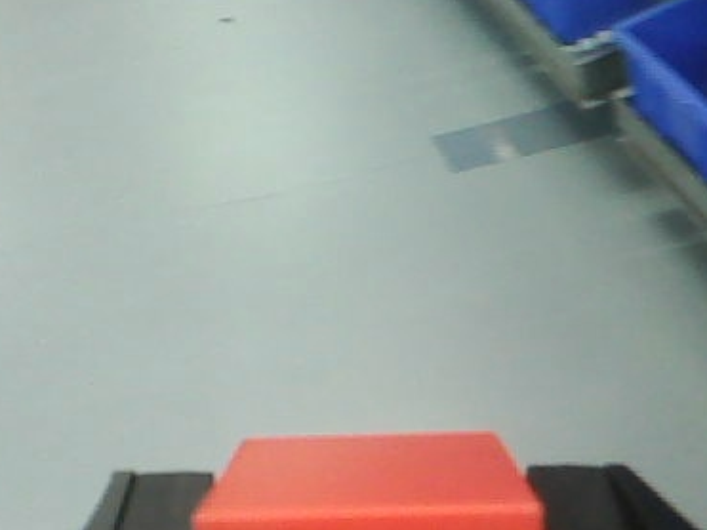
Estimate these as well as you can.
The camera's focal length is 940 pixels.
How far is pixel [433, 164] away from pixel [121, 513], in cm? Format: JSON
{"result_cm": 175.9}
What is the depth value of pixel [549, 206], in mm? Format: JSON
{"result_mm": 1707}
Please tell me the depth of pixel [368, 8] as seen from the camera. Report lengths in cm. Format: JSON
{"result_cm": 231.7}
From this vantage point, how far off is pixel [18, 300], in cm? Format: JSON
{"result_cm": 172.3}
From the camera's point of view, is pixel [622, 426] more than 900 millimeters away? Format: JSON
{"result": true}
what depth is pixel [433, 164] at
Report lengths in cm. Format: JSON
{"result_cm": 184.4}
